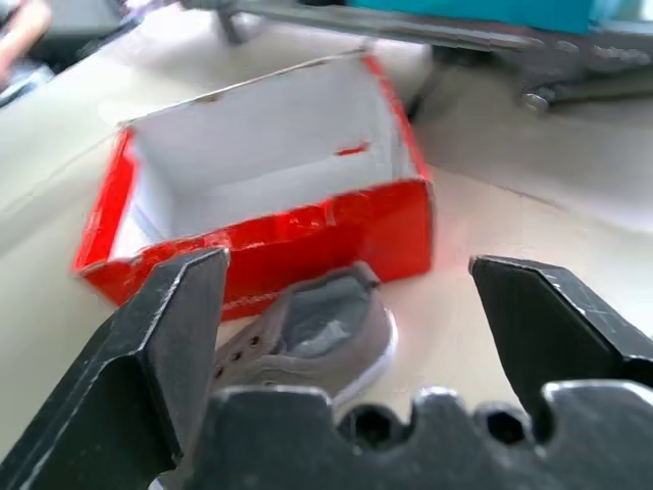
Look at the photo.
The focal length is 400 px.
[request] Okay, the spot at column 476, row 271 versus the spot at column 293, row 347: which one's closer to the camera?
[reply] The spot at column 476, row 271.
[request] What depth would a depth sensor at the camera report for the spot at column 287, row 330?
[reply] 19.6 centimeters.
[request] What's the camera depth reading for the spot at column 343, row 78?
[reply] 28.3 centimeters.
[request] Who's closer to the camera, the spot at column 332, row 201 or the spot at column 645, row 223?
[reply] The spot at column 332, row 201.
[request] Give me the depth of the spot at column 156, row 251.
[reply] 20.2 centimeters.
